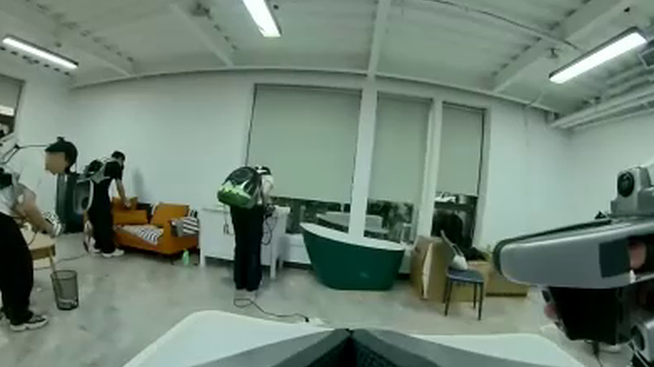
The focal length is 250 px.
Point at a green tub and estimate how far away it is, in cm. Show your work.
Position in the image: (346, 262)
Opposite edges: (307, 252), (398, 273)
Size in the image = √((398 − 307)² + (273 − 252)²) = 93 px
Actual size ≈ 104.5 cm
Depth = focal length × actual size ÷ size in the image = 250 × 104.5 ÷ 93 = 280.9 cm
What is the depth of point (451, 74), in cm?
293.0
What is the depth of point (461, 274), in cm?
225.1
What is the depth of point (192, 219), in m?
2.998
